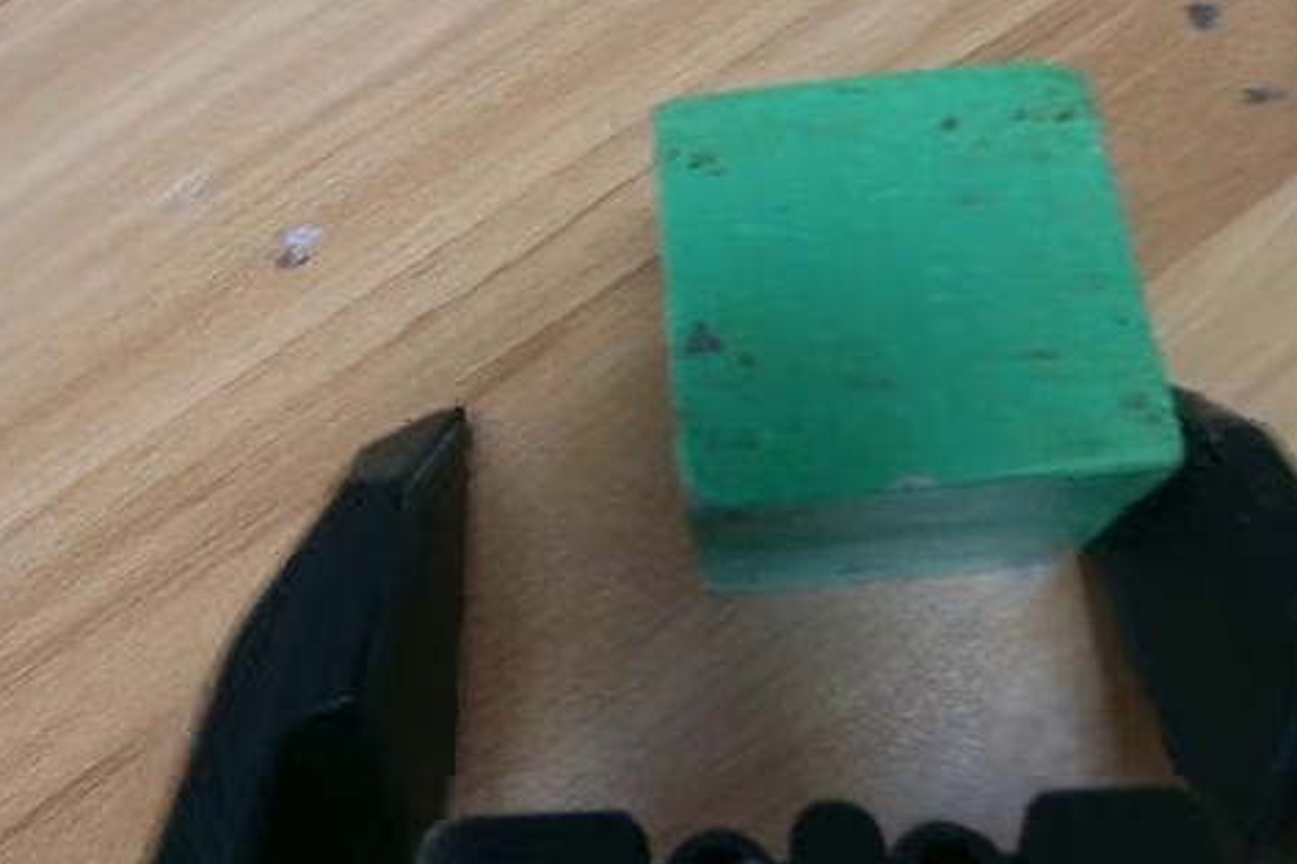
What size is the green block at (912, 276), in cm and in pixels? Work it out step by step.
Actual size ≈ 4.9 cm
Endpoints: (892, 74), (941, 569)
Size in the image = √((941 − 892)² + (569 − 74)²) = 497 px
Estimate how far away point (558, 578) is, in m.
0.125
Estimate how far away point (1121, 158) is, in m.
0.138
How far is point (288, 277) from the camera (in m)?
0.143
